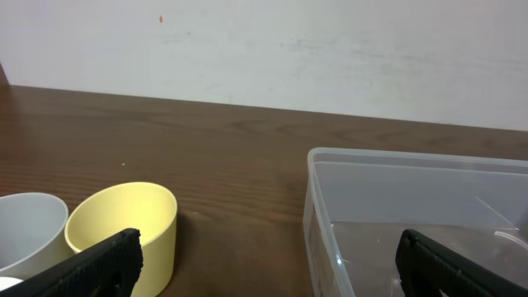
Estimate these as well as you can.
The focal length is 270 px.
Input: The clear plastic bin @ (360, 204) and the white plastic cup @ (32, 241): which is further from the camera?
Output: clear plastic bin
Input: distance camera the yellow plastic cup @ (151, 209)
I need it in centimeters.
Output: 24.2
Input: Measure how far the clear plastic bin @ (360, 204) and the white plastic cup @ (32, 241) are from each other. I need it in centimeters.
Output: 32.3
